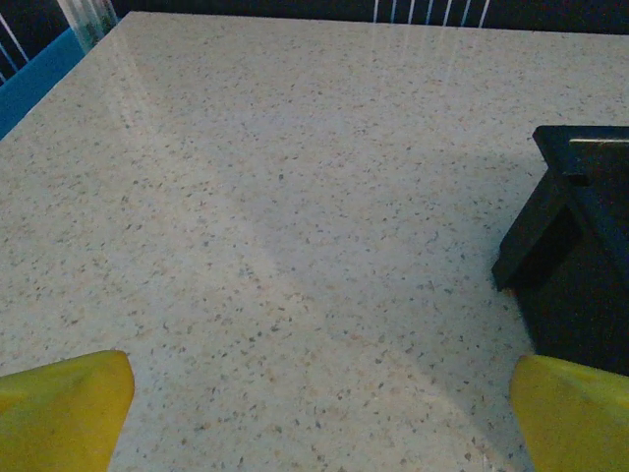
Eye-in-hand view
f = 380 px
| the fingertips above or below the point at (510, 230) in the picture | below |
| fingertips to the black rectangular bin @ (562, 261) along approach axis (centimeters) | 7.3 |
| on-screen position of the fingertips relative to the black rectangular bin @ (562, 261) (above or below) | below |
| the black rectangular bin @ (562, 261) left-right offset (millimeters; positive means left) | -103 |
